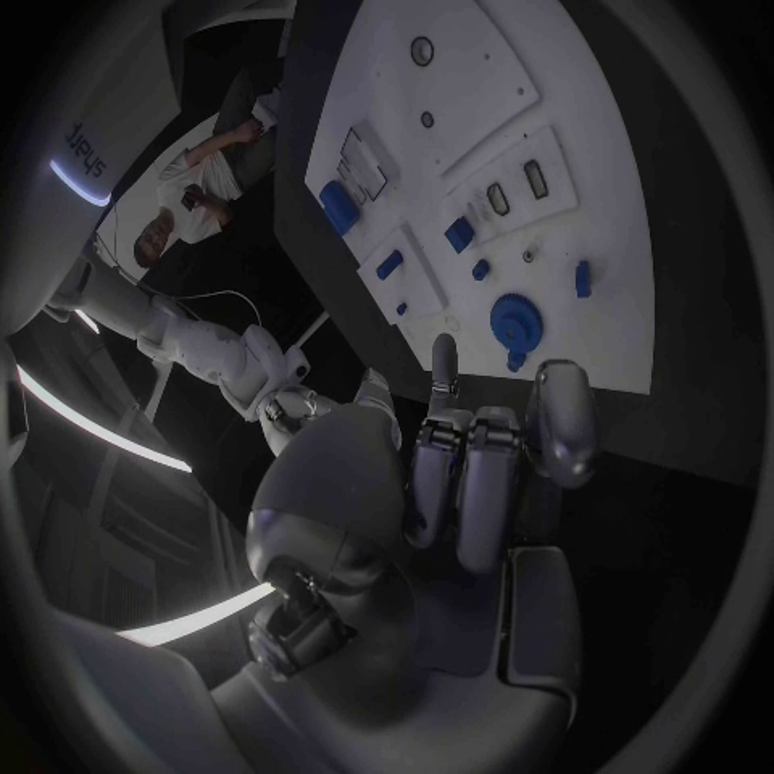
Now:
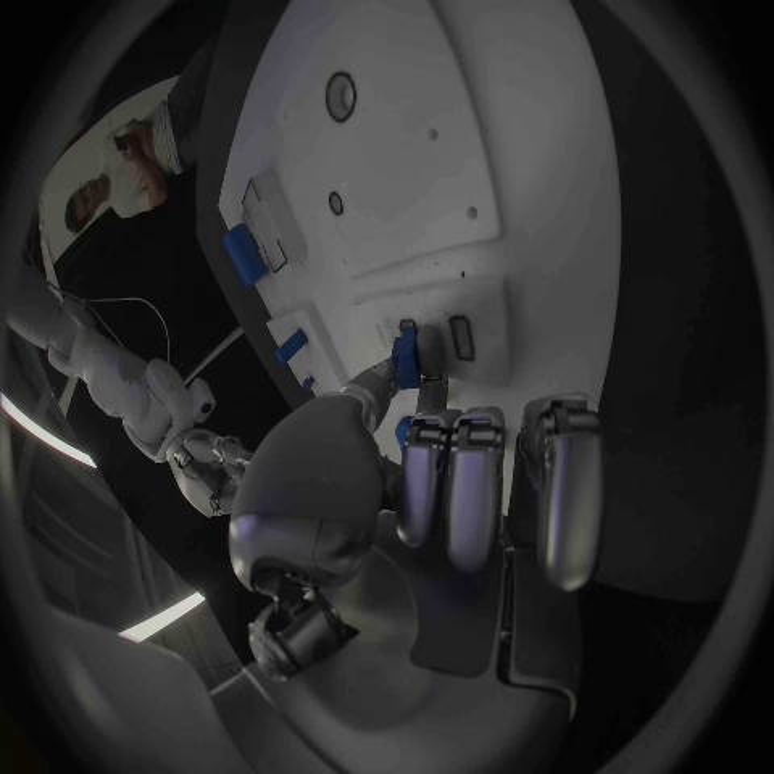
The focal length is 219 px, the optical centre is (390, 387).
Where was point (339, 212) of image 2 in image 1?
[430, 124]
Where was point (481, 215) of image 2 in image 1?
[526, 90]
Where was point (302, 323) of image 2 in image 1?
[397, 243]
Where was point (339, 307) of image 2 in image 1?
[433, 211]
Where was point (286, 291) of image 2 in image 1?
[380, 222]
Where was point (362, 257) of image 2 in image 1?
[452, 151]
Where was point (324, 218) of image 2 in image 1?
[418, 136]
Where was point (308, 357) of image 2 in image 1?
[402, 277]
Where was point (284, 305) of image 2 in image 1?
[376, 242]
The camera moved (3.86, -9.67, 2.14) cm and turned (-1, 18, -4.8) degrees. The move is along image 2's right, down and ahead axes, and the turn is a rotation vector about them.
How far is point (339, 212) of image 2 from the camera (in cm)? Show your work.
In image 1: (430, 124)
Lens distortion: too large to triangulate
Depth by eye ~ 11.7 cm
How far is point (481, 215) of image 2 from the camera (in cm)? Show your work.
In image 1: (526, 90)
Lens distortion: too large to triangulate
Depth by eye ~ 7.6 cm
